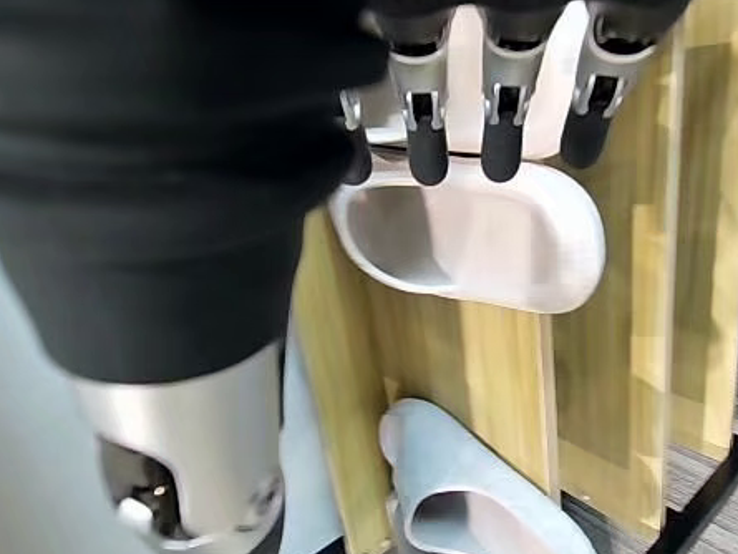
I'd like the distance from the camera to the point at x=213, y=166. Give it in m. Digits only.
0.049
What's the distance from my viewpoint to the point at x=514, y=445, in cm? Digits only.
39.6
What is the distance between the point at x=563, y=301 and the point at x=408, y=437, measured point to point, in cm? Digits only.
22.9
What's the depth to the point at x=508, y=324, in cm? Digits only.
36.3
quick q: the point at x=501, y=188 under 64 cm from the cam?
yes
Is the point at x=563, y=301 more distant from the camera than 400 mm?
no
